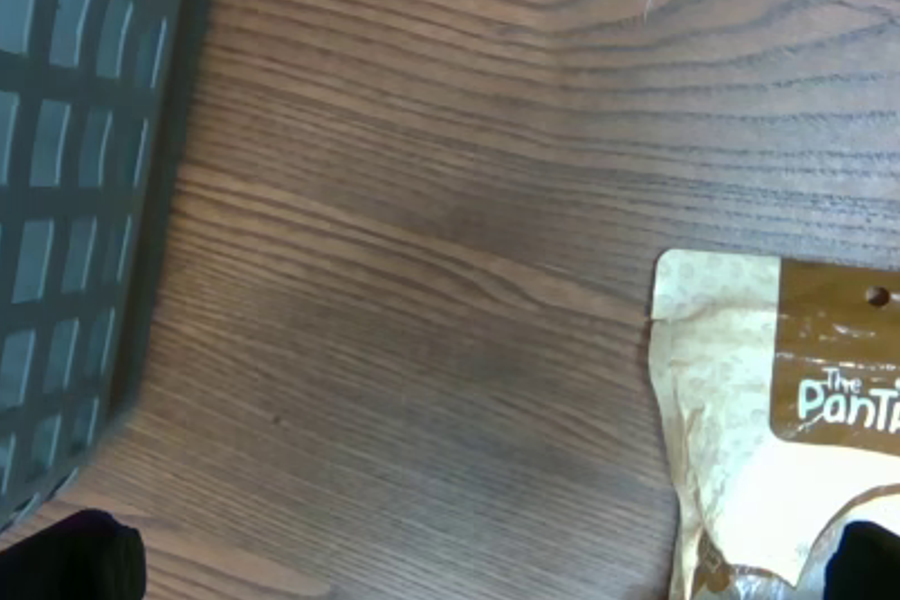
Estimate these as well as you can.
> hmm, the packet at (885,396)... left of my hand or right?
right
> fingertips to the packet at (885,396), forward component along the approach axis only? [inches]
5.3
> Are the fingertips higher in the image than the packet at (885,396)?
no
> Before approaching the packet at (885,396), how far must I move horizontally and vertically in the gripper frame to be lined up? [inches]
5.5 right, 2.6 down
